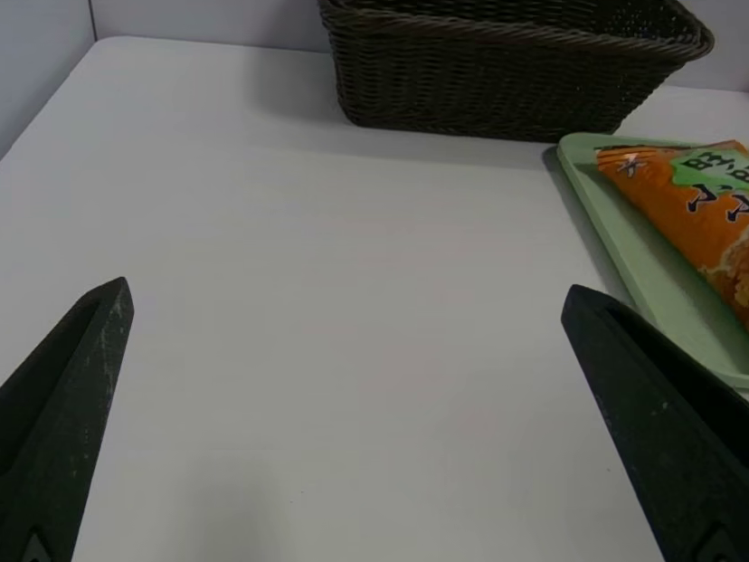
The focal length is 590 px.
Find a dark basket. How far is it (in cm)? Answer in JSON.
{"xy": [504, 61], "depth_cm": 42.7}
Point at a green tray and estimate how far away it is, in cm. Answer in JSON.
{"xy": [681, 306], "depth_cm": 35.3}
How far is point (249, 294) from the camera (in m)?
0.338
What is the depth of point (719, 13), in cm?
56.6
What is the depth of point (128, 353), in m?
0.300
